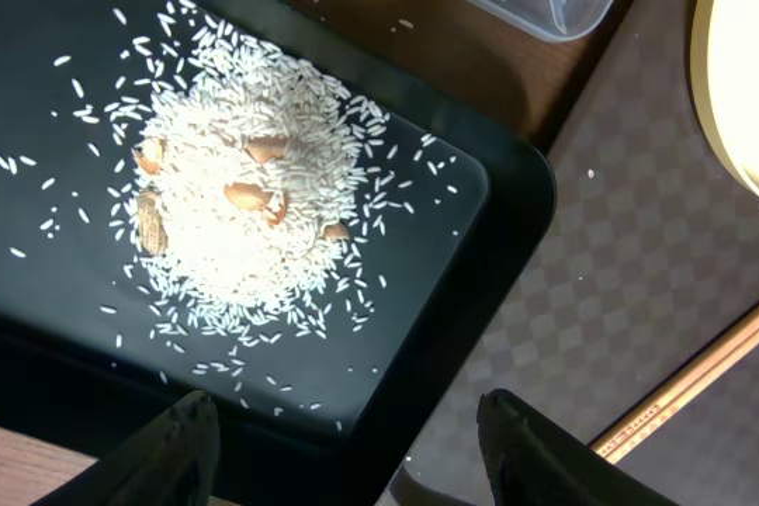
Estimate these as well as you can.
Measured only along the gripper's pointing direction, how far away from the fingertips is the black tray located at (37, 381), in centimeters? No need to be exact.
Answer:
About 8 cm, forward only.
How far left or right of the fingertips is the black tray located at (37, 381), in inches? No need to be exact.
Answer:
Estimate: 5 in to the left.
